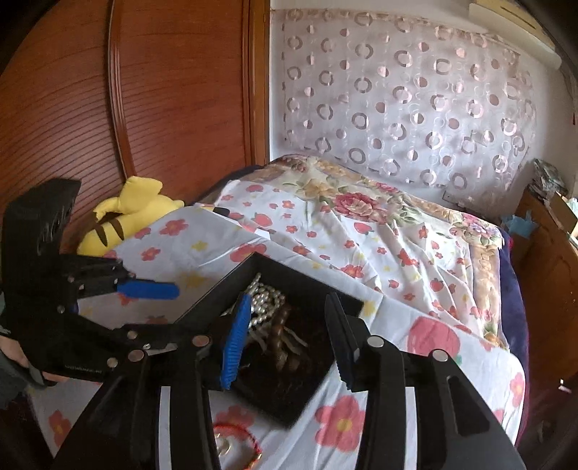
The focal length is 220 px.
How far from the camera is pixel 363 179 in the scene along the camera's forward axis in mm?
1165

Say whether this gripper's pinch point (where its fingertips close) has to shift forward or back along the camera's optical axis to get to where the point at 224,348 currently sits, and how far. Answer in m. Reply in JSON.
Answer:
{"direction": "back", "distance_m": 0.056}

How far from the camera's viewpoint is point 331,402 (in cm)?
16.2

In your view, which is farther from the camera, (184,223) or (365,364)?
(184,223)

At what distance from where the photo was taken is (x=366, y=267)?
2.067 ft

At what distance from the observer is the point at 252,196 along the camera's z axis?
0.904 m

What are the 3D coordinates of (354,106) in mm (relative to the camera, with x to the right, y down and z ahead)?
(545, -1130, 1523)

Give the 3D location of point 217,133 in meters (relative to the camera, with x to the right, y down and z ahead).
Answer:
(-0.342, -0.536, 0.944)

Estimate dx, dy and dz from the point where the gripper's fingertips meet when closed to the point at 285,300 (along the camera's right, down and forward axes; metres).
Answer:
(-0.004, 0.024, 0.104)

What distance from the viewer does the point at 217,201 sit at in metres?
0.797

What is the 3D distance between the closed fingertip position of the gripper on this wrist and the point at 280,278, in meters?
0.098

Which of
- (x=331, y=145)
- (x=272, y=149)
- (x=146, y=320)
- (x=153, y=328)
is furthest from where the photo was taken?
(x=272, y=149)

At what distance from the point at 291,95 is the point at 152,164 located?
1.561m

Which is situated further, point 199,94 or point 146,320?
point 199,94

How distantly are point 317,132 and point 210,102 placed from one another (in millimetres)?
1238

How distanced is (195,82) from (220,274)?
89.4 cm

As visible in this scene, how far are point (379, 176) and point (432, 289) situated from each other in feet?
4.769

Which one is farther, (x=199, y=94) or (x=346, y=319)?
(x=199, y=94)

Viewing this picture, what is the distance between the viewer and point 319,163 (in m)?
1.215

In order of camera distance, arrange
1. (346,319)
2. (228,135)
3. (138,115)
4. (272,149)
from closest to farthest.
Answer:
1. (346,319)
2. (138,115)
3. (228,135)
4. (272,149)

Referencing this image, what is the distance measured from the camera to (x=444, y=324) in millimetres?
216

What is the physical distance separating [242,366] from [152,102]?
89.4 centimetres

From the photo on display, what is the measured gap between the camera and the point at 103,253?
1.472ft

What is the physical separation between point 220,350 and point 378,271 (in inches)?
25.23

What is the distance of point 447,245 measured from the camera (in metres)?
0.745

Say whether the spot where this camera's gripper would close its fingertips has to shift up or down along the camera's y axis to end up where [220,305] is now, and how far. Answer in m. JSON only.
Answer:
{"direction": "down", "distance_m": 0.025}

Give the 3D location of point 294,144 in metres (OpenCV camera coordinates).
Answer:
(0.068, -0.969, 2.024)
